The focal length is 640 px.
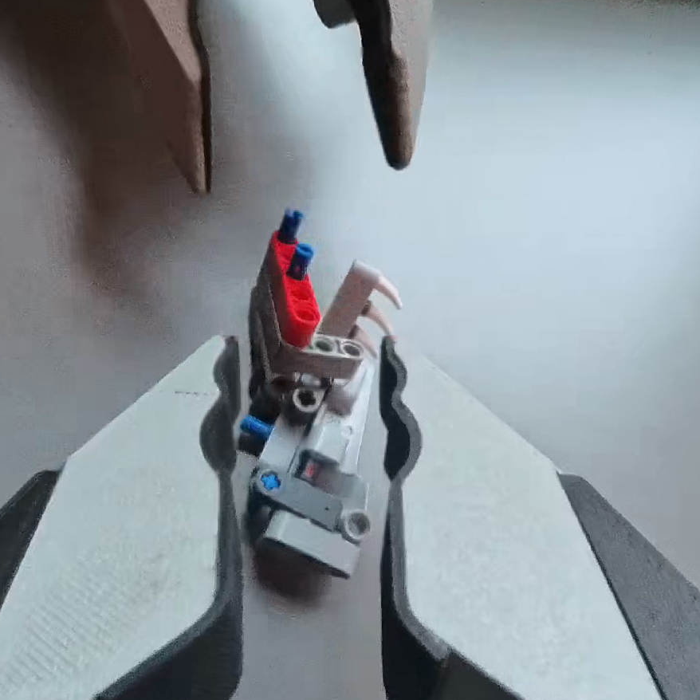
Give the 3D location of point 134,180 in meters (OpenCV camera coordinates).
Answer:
(-0.069, -0.052, 0.203)

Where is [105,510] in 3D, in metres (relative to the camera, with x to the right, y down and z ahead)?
(-0.033, 0.022, 0.083)

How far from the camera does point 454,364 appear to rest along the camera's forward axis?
201 mm

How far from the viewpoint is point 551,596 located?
7.5 cm

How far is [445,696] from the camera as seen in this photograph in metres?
0.067

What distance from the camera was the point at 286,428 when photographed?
16.1 cm

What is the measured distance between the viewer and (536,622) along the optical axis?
71 mm

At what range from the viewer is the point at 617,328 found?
224mm

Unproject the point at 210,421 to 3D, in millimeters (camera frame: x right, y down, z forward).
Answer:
(-23, 12, 104)

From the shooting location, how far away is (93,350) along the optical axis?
17.3 centimetres

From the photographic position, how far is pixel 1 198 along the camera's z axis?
0.188 m

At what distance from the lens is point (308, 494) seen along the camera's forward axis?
15.0 cm
